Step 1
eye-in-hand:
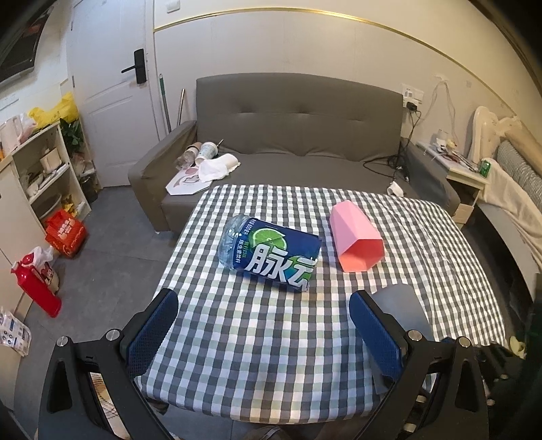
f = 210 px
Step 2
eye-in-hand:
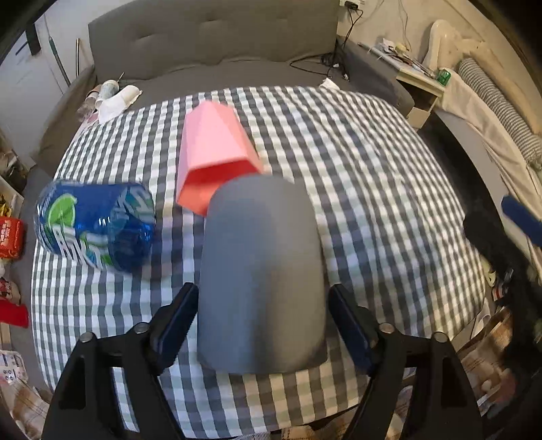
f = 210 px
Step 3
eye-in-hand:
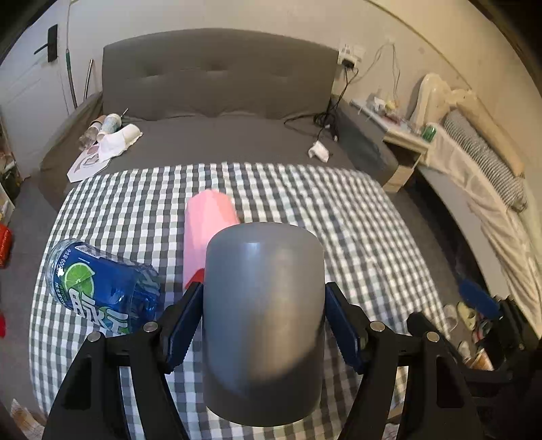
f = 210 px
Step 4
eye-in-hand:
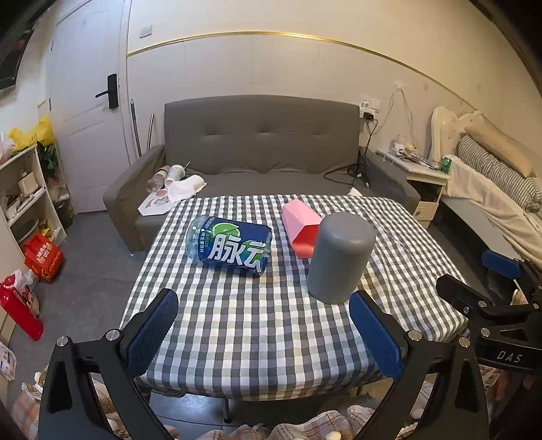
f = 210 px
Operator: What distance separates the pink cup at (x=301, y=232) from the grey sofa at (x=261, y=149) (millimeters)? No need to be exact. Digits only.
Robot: 923
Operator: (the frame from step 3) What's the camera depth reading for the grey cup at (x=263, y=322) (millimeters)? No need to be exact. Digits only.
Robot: 82
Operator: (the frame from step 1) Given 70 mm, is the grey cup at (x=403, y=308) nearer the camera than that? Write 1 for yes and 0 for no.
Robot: 0
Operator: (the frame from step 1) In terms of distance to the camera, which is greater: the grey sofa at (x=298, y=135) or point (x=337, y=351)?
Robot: grey sofa at (x=298, y=135)
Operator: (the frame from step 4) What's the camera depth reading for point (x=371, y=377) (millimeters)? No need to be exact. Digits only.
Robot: 181
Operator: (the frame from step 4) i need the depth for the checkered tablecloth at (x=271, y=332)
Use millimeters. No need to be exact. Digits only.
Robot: 220
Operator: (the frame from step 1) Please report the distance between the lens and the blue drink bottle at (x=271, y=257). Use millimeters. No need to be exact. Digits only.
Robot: 218
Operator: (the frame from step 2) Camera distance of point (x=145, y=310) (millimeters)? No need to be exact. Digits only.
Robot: 136
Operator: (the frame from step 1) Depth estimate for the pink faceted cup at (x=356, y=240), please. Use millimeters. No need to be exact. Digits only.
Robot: 229
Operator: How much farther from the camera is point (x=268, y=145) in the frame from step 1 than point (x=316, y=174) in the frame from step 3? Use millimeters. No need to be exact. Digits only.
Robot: 704
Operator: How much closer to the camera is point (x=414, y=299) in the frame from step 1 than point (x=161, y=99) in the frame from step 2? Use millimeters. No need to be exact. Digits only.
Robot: 406
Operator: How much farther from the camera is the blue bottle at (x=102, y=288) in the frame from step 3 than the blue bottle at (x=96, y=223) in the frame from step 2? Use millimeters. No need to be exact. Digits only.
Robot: 22
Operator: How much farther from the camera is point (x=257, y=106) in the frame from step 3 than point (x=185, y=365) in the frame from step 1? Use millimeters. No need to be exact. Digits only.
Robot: 701
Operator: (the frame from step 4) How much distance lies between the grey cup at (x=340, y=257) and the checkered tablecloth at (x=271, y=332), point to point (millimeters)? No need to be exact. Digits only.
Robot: 115
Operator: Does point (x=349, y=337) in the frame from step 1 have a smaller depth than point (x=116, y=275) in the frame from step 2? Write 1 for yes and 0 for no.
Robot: 0
